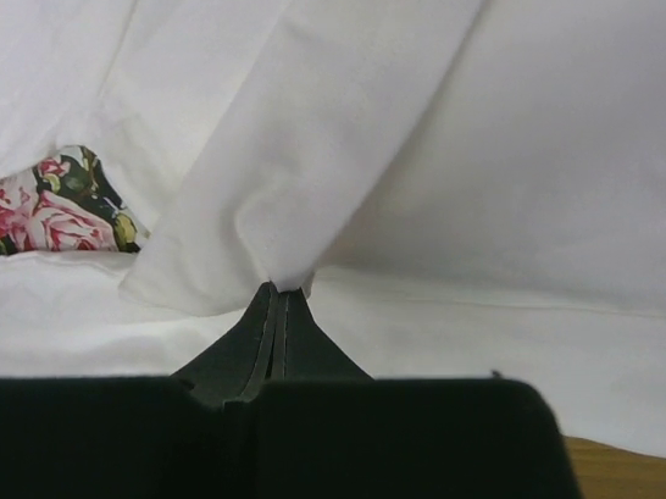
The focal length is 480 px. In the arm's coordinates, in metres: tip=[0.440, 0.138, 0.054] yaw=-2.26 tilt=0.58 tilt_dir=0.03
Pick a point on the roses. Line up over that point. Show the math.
Roses: pixel (25, 214)
Going straight down, the gripper lands at: (305, 266)
Gap right in the picture ≈ -0.148 m
Gap up in the picture ≈ -0.007 m (measured parallel to the ground, though from here the point appears above the landing spot)
Picture right, in the arm's axes = (cos(yaw), sin(yaw)) = (cos(-2.26), sin(-2.26)) = (-0.636, -0.772)
Picture up, in the arm's axes = (-sin(yaw), cos(yaw)) = (0.772, -0.636)
Move = gap right × picture right + gap up × picture up = -0.148 × (-0.636, -0.772) + (-0.007) × (0.772, -0.636) = (0.089, 0.119) m
Target = tip + move = (0.440, 0.138) + (0.089, 0.119) = (0.529, 0.257) m
Length of the move = √(0.089² + 0.119²) = 0.149 m
Lined up already (within 0.02 m)? 0.149 ≥ 0.02, so no
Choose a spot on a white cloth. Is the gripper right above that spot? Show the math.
White cloth: pixel (310, 179)
Going straight down, the gripper lands at: (305, 266)
Gap right in the picture ≈ 0.000 m
Gap up in the picture ≈ 0.030 m
Picture right, in the arm's axes = (cos(yaw), sin(yaw)) = (cos(-2.26), sin(-2.26)) = (-0.636, -0.772)
Picture up, in the arm's axes = (-sin(yaw), cos(yaw)) = (0.772, -0.636)
Move = gap right × picture right + gap up × picture up = 0.000 × (-0.636, -0.772) + 0.030 × (0.772, -0.636) = (0.023, -0.019) m
Target = tip + move = (0.440, 0.138) + (0.023, -0.019) = (0.463, 0.119) m
Length of the move = √(0.023² + (-0.019)²) = 0.030 m
Lined up (within 0.02 m)? 0.030 ≥ 0.02, so no
